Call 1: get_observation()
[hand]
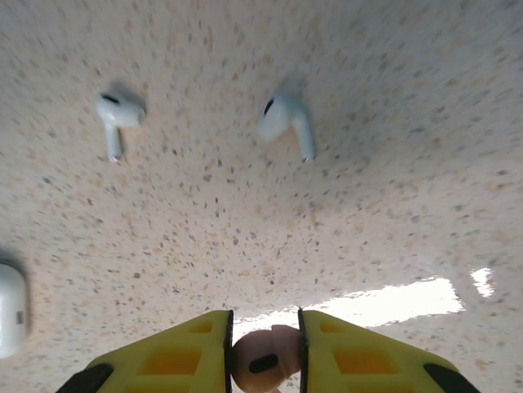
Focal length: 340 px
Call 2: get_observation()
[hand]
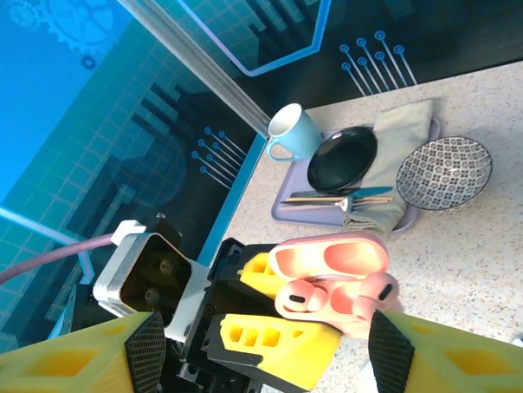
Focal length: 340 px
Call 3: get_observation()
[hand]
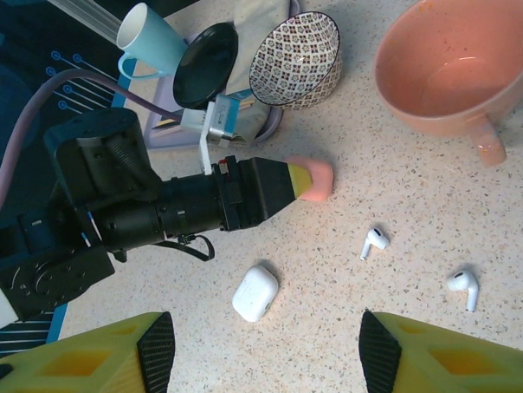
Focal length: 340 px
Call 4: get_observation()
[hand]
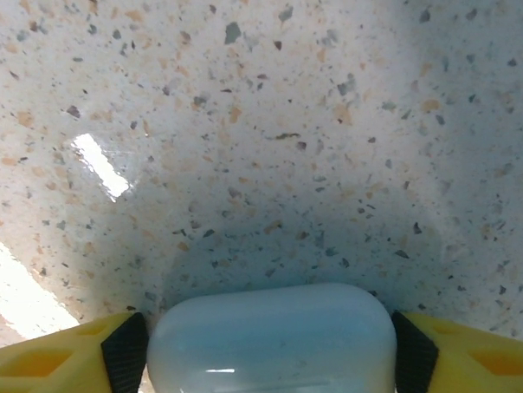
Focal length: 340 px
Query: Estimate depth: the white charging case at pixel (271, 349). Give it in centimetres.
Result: 7 centimetres
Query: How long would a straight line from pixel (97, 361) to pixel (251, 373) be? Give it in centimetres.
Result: 3 centimetres
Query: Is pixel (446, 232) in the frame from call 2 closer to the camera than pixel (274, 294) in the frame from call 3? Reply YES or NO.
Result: NO
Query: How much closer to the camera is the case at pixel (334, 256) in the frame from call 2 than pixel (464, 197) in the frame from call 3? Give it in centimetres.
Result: 14 centimetres
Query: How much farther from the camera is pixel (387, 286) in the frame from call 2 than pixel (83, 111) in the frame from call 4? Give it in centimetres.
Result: 6 centimetres
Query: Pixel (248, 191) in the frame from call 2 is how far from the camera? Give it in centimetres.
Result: 83 centimetres
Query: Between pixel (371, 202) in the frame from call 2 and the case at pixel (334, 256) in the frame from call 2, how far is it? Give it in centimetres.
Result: 42 centimetres
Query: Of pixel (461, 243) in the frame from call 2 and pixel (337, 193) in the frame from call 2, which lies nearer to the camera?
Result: pixel (461, 243) in the frame from call 2
